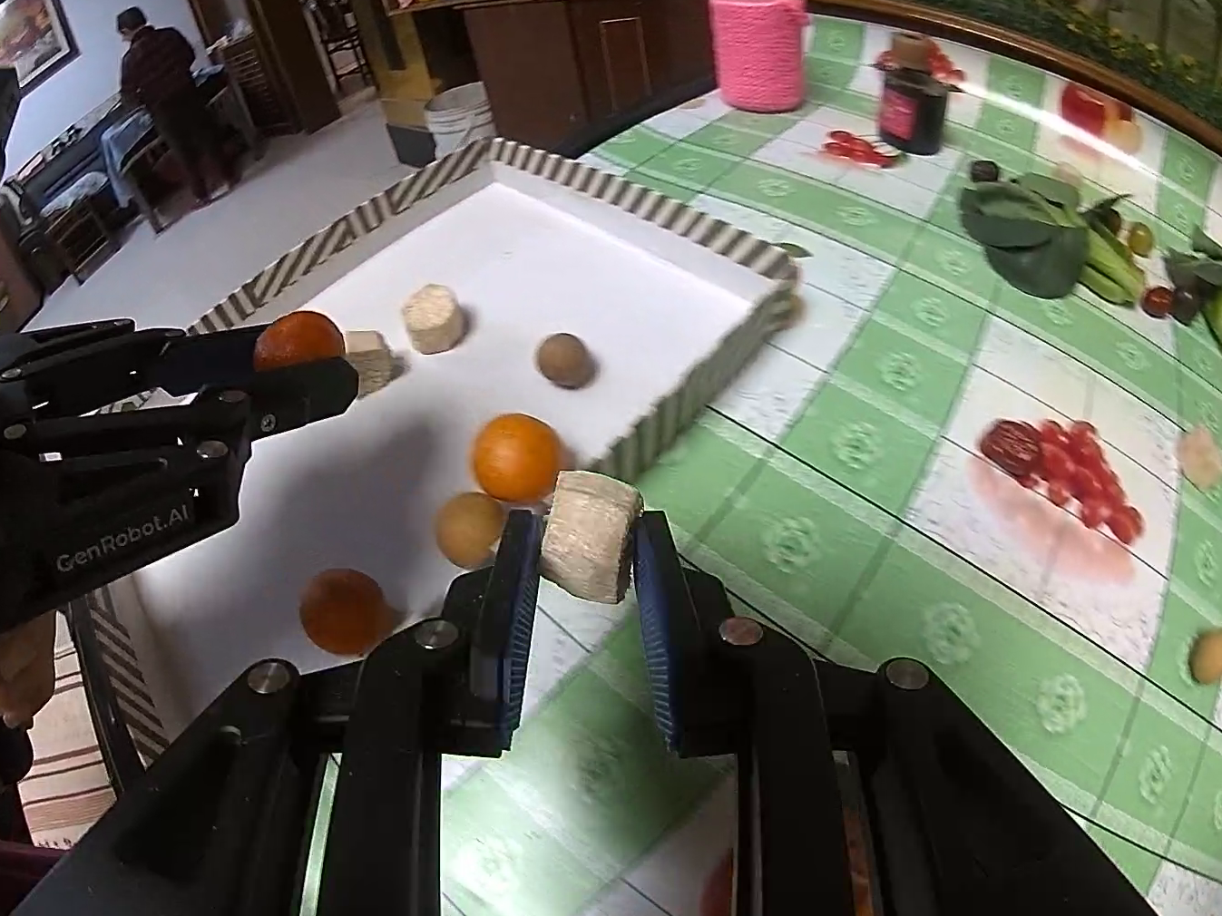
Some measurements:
Tapping the dark jar on its left side as the camera sees it: will that move the dark jar away from the tan round fruit at (468, 522)?

yes

If the gripper were directly over the tan round fruit at (468, 522) but should be over the dark jar, which way should it shift to correct the error, right or left?

right

If the left arm grips the dark jar across its width and the right arm grips the beige chunk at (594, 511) the same way, which arm's gripper is open narrower, left arm or right arm?

right arm

